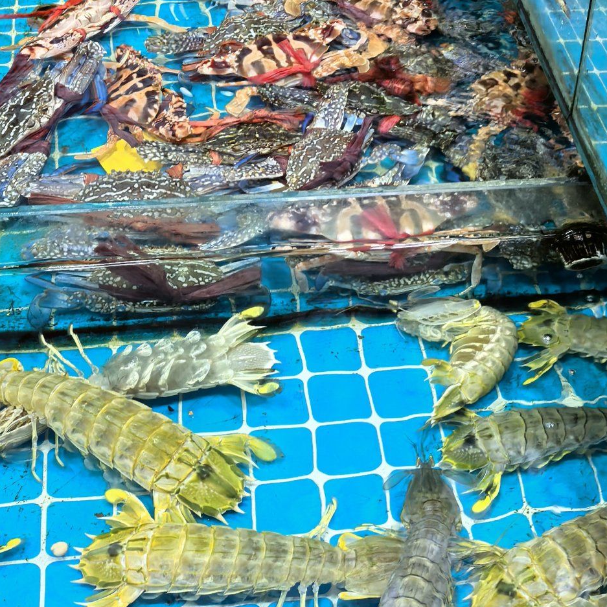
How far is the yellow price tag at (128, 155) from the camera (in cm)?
131.6
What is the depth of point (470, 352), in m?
1.072
